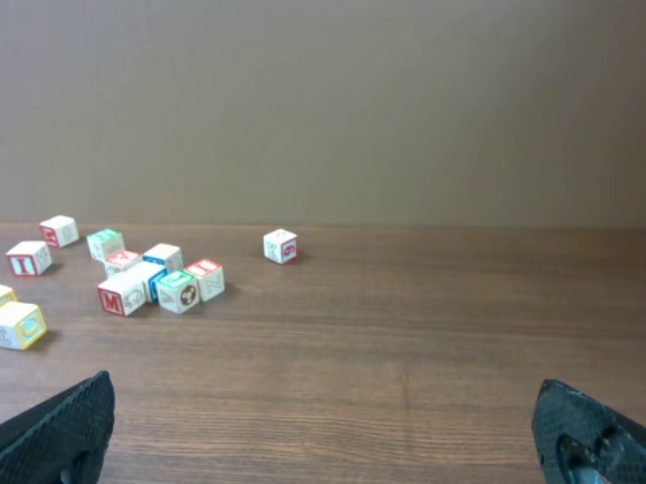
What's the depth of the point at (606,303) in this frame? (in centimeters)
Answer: 45.7cm.
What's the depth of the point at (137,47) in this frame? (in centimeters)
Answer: 54.3cm.
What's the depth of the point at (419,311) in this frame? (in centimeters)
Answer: 44.2cm.
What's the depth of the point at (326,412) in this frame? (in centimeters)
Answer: 32.5cm.
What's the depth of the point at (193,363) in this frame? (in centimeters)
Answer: 37.0cm.
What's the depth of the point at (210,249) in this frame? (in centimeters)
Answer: 56.4cm.
